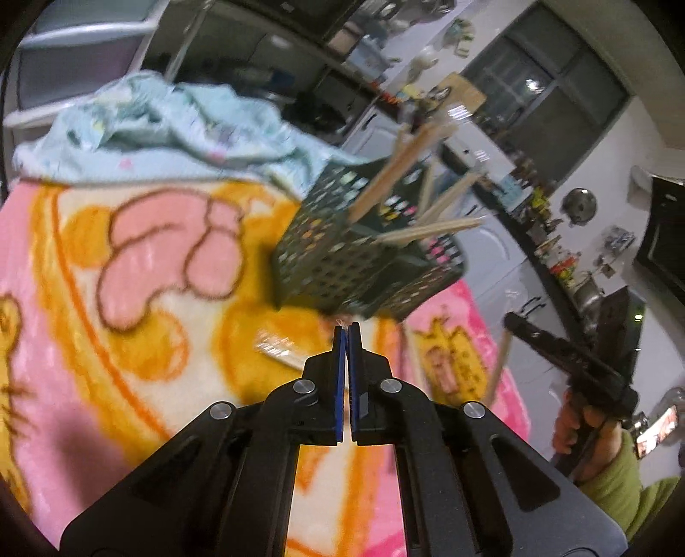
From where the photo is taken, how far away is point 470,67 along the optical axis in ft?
4.44

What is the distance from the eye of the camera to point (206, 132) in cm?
29.5

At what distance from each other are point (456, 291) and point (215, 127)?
53.3cm

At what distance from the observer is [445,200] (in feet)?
0.79

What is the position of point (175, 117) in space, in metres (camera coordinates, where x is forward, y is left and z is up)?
(0.238, 0.207, 0.194)

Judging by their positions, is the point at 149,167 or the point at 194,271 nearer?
the point at 194,271

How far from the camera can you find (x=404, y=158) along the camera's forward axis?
132mm

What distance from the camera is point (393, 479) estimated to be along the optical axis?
7.05 inches

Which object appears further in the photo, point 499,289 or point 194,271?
point 499,289

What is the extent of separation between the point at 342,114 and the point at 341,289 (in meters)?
1.43

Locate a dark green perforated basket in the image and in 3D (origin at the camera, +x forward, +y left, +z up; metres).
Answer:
[367, 265], at (0.218, -0.021, 0.006)

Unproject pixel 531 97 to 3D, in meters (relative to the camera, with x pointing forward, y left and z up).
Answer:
(1.321, -1.483, 1.374)

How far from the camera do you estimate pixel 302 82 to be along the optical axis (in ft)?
3.90

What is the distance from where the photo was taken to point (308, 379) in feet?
0.26

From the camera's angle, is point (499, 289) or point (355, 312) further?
point (499, 289)

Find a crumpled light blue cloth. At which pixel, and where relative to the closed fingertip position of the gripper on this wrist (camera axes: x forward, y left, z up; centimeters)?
[171,124], offset (10.1, 20.6, 21.3)

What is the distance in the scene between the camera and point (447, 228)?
18.8 cm

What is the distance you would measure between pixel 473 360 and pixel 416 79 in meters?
1.96

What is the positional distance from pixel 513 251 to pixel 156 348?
5.220 feet
